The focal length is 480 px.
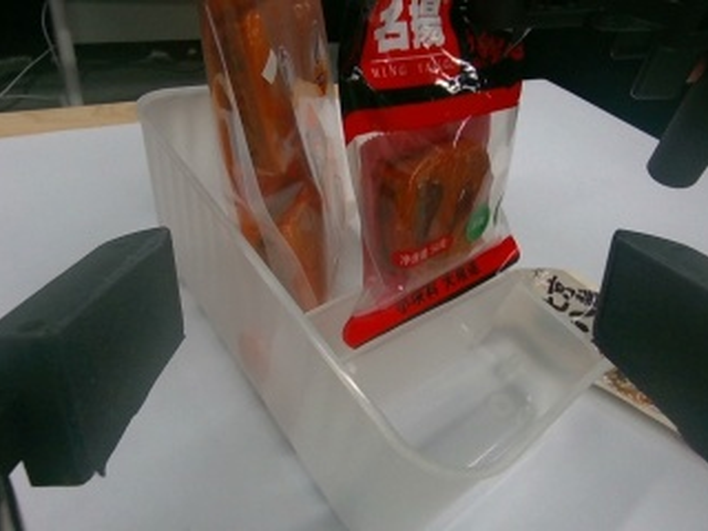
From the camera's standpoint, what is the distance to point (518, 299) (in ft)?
0.844

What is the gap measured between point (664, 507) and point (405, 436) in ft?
0.430

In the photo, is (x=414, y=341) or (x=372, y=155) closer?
(x=372, y=155)

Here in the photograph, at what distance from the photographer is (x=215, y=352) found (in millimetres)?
249

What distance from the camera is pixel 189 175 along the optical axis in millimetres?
204

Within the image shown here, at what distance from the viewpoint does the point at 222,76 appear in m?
0.144

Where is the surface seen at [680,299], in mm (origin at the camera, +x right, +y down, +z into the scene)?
(52, 5, 75)

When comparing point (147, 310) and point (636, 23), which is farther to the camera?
point (636, 23)

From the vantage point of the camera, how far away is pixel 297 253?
0.205 m

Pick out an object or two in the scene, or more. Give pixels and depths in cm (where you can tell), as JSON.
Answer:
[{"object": "smaller black-and-red snack packet", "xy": [432, 167], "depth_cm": 16.8}, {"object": "clear plastic bin", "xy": [255, 332]}]

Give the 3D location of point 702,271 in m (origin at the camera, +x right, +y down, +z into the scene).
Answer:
(0.056, 0.001, 0.076)

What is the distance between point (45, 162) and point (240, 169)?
0.838 feet

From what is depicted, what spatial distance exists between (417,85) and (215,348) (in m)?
0.167

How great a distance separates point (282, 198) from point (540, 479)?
0.591 feet

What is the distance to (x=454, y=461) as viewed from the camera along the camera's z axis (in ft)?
0.747

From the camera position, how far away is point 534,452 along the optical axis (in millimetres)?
240

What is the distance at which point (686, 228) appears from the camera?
445mm

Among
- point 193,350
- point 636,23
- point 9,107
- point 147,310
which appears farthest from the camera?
point 9,107
